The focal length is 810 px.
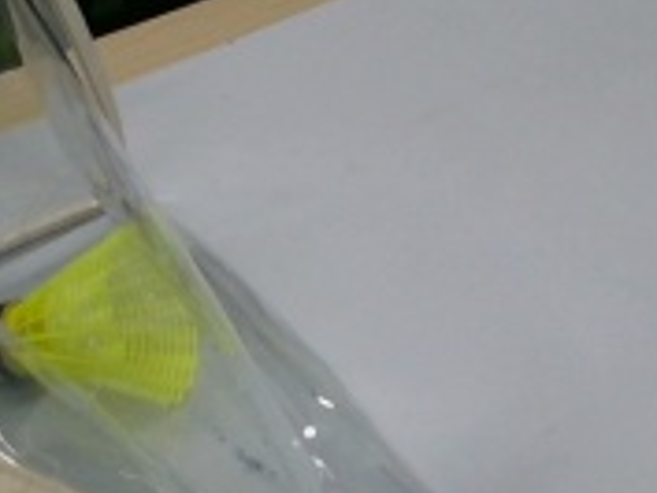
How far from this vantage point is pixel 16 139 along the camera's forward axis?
0.407 metres

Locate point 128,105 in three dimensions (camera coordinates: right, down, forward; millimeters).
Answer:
(-107, -75, 428)

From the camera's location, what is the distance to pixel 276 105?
16.67 inches

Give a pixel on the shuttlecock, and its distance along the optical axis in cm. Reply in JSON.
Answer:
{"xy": [109, 324], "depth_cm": 27.7}

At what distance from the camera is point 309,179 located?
1.234ft

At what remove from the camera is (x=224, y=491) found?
253 millimetres

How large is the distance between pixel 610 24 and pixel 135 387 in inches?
13.95

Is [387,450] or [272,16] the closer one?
[387,450]

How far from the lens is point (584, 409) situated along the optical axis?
0.903 ft

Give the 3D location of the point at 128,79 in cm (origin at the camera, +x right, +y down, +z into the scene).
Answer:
(-11.9, -9.9, 47.8)

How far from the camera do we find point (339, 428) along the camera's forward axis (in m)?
0.272

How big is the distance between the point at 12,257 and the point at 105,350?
0.089m

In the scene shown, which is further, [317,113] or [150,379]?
[317,113]

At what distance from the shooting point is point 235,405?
27.8 cm

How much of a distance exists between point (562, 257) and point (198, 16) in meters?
0.324

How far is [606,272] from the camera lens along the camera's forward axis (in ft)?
1.065

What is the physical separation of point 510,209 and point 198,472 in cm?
17.9

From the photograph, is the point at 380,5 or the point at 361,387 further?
the point at 380,5
